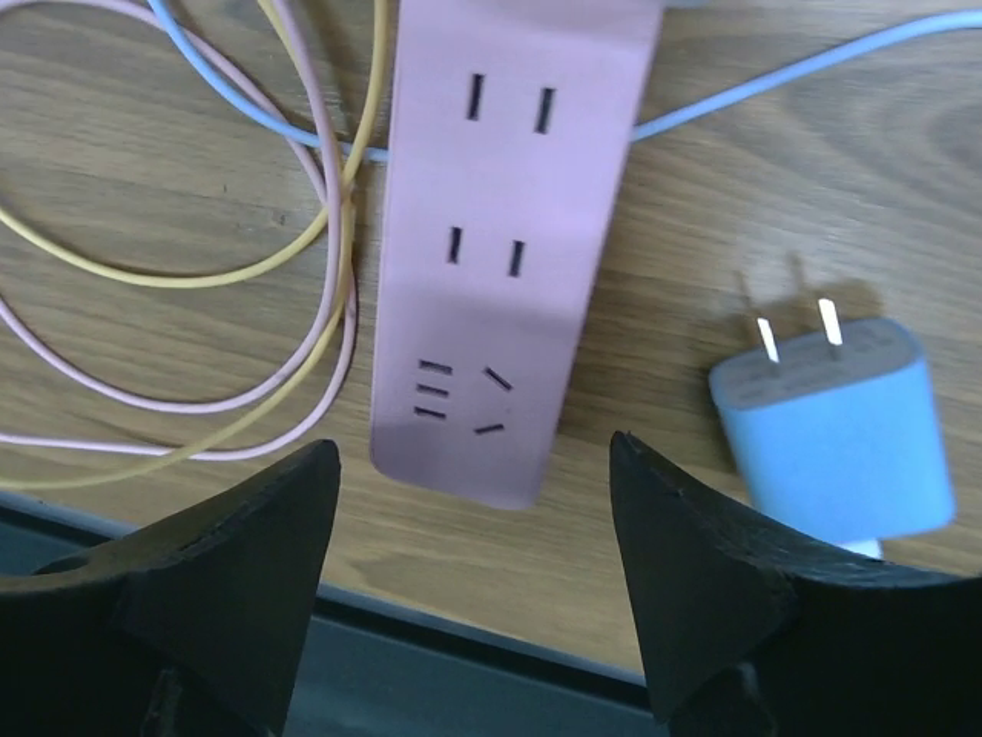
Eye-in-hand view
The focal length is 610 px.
Turn the image upside down: which of the plug at (830, 415) or the long pink power strip at (519, 91) would now appear lower?
Answer: the long pink power strip
For the slowest grab of the plug at (830, 415), should the gripper parked at the left or right edge of the picture be used?
Answer: left
From the camera's view, the space between the plug at (830, 415) and the long pink power strip at (519, 91) lies on which side of the long pink power strip at (519, 91), right or left?
Answer: right
